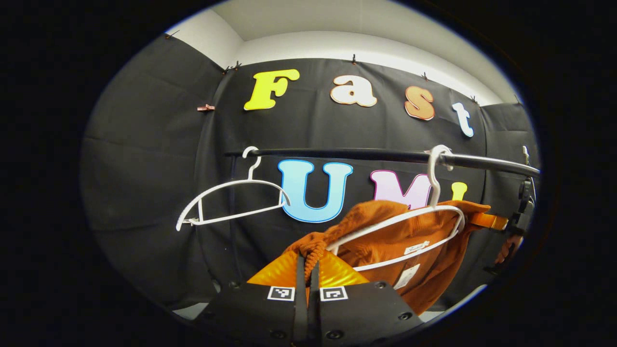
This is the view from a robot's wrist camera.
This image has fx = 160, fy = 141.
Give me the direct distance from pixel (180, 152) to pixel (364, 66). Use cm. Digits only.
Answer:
117.1
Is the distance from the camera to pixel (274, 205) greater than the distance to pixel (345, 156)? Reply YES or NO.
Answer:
YES
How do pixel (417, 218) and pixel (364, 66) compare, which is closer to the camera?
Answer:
pixel (417, 218)
